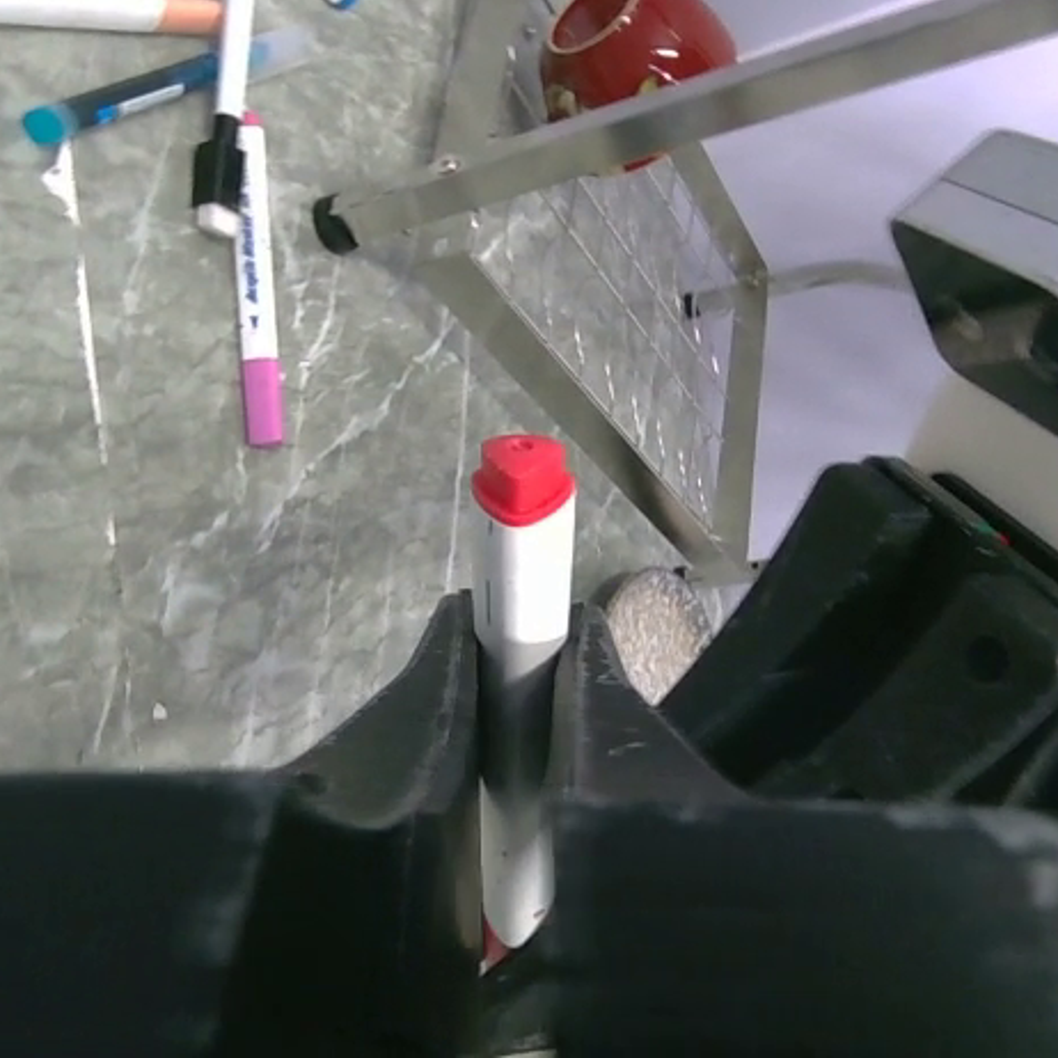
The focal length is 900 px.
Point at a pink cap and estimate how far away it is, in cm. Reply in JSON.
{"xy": [262, 372], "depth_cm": 31.4}
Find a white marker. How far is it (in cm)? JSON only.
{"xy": [520, 484], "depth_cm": 10.5}
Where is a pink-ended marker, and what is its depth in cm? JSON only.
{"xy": [250, 246], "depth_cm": 31.8}
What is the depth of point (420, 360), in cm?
41.8
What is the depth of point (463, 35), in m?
0.49
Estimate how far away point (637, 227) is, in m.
0.70
